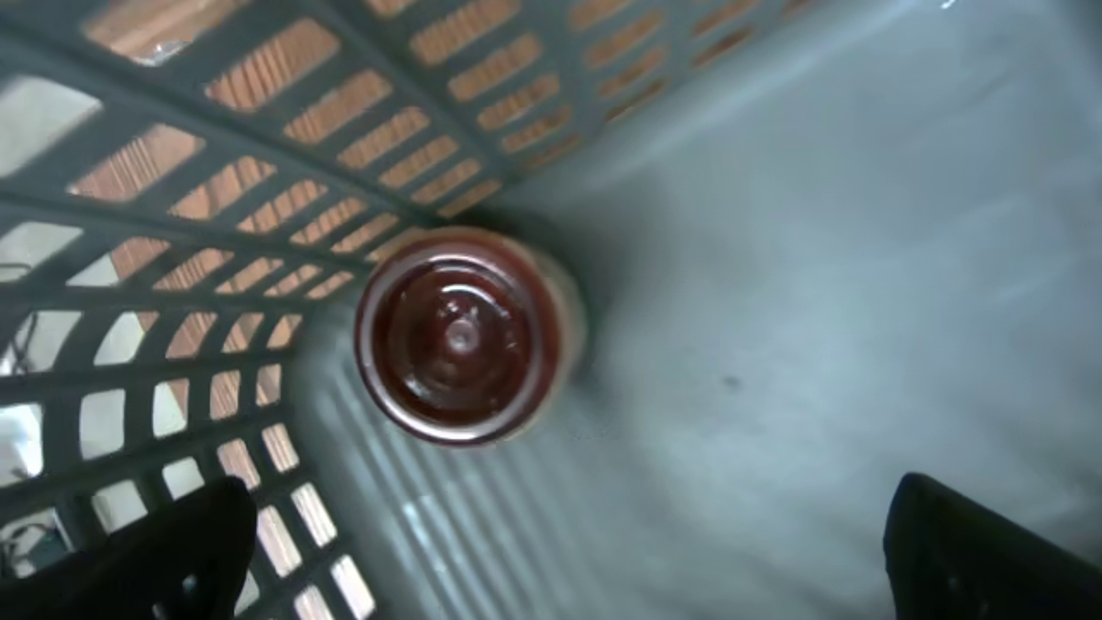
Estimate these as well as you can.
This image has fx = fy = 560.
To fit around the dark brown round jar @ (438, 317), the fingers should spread sixty-six millimetres.
